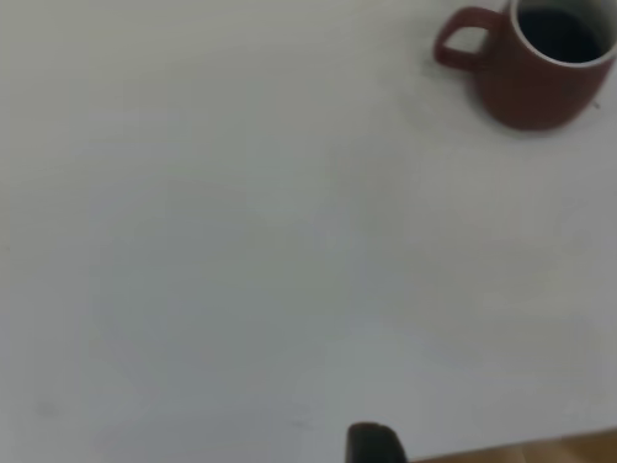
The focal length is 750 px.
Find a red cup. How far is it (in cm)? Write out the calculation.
Position in the image: (536, 62)
Endpoints: (441, 65), (613, 65)
Size in the image = 613 − 441 = 172 px
Real size ≈ 12.6 cm
Depth = focal length × real size ÷ size in the image = 750 × 12.6 ÷ 172 = 54.9 cm
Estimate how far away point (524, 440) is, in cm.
52.3
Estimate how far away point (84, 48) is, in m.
0.61
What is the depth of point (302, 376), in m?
0.54
